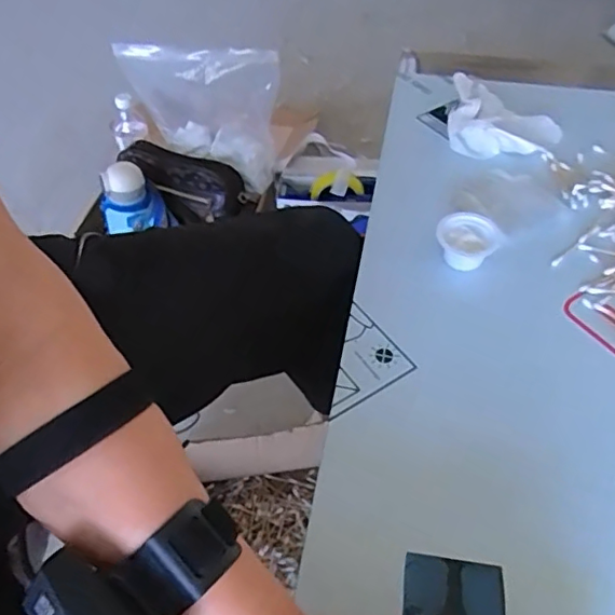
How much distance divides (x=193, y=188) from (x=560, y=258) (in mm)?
743

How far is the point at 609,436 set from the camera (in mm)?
429

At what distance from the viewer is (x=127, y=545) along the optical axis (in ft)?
0.924

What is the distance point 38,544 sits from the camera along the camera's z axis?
1.414ft

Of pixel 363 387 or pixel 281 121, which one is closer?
pixel 363 387

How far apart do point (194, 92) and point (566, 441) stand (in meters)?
0.954

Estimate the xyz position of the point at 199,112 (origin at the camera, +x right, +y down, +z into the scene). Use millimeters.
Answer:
(-209, -375, 1165)

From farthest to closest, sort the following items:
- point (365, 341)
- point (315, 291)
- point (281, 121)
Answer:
point (281, 121) → point (315, 291) → point (365, 341)

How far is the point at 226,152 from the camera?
3.735 ft

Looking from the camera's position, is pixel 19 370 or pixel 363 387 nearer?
pixel 19 370

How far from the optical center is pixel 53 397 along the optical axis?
0.277 metres

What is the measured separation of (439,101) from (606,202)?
233 mm

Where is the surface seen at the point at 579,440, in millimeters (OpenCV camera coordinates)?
(194, 95, 430)

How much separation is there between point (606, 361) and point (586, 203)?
0.183 meters

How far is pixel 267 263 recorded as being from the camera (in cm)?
61.2

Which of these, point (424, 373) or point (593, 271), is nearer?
point (424, 373)

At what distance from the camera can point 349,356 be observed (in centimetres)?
48.2

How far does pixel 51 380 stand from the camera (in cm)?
27.7

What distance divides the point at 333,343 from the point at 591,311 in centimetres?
25.1

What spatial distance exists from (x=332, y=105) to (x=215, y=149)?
557 millimetres

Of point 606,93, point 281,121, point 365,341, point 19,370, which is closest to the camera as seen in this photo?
point 19,370

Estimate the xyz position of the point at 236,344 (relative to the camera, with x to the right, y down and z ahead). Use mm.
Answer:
(-79, 41, 673)

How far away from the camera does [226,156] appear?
1.140 metres
